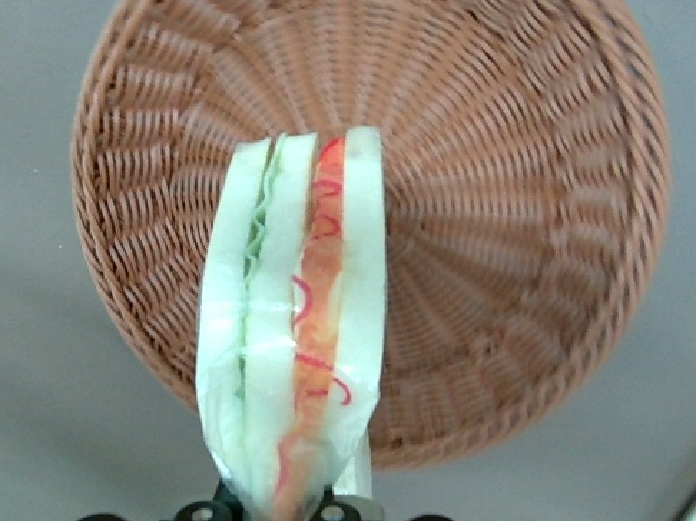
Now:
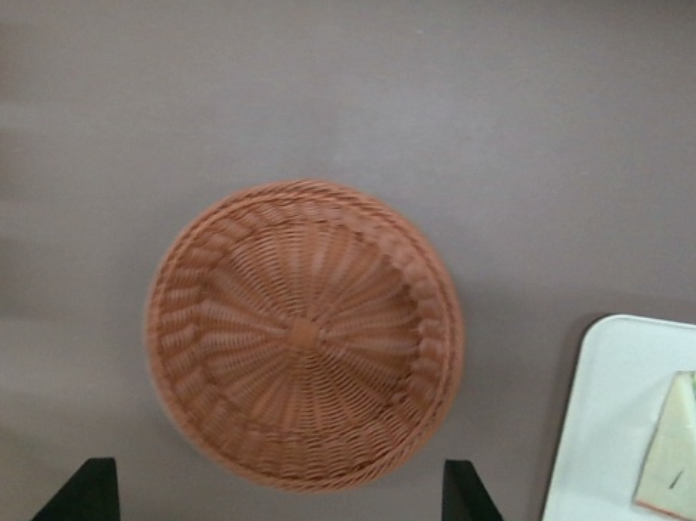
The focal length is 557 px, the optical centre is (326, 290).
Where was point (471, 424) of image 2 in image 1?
[583, 413]
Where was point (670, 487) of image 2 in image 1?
out of view
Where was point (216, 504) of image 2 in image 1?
[156, 434]
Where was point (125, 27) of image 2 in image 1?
out of view
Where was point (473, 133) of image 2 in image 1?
out of view
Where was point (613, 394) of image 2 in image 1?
out of view
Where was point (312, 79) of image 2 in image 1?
out of view
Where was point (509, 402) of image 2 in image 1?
[657, 395]
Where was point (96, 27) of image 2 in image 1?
out of view
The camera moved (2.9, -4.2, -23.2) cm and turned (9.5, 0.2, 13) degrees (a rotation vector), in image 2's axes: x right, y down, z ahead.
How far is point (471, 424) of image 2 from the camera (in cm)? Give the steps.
Same point in image 1: (583, 413)
Lens distortion: small
Corrected for the turn = (583, 413) rotated by (-9.5, -0.2, -13) degrees = (624, 448)
Shift in x = 624 - 471 = 153 px
Pixels from centre = 624 - 326 = 298 px
Depth = (focal length * move right - pixels from centre * move ahead) / shift = (557 * 2.9 - 298 * (-23.2)) / 153 = (1615.3 - (-6913.6)) / 153 = 8528.9 / 153 = 55.7 cm
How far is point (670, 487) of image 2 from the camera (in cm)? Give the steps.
Same point in image 1: out of view, so can't triangulate
Depth ≈ 50.3 cm
